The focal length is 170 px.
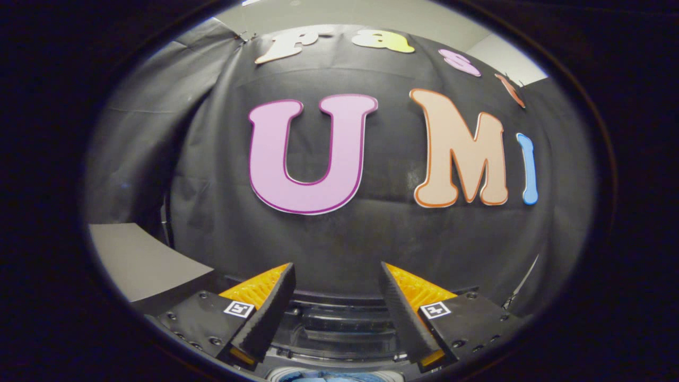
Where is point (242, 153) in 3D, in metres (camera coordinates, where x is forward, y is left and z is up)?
(0.378, 0.263, 0.133)

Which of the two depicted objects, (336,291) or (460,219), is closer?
(460,219)

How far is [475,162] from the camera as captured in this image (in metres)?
0.304

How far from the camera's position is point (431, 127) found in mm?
294

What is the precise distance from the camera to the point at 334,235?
35.5 cm

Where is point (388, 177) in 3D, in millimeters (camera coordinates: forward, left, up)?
(327, -85, 46)

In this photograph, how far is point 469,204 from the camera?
32.2 centimetres

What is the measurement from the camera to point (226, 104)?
1.217 ft

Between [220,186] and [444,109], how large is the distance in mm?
608

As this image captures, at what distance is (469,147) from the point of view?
0.300 m

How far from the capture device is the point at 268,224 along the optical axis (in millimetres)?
379

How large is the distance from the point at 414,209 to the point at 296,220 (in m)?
0.249

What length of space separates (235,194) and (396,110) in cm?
45.0

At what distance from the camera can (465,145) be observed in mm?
299

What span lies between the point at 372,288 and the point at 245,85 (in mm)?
749

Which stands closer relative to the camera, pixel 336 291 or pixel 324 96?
pixel 324 96

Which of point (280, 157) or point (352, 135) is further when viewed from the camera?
point (280, 157)

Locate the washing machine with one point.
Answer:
(339,323)
